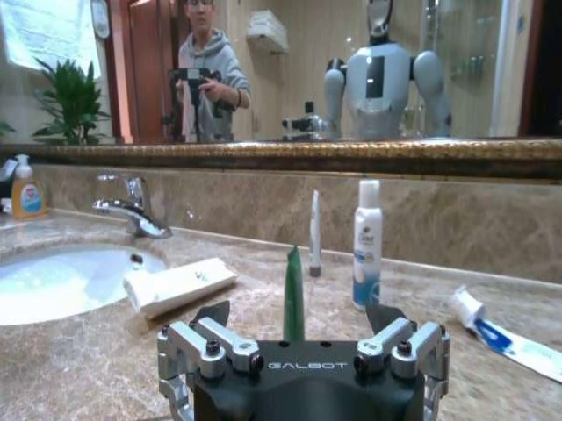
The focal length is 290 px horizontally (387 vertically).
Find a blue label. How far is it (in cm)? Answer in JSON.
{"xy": [368, 243], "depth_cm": 39.3}
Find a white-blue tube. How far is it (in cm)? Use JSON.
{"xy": [504, 337], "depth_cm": 34.5}
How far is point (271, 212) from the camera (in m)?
0.674
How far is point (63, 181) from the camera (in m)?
1.010
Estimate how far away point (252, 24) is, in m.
2.520
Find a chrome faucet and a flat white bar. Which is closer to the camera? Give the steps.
Chrome faucet: at (132, 205), depth: about 70.5 cm
Flat white bar: at (180, 285), depth: about 41.2 cm
Compare the depths: 41.2 < 70.5
Closer to the camera: flat white bar
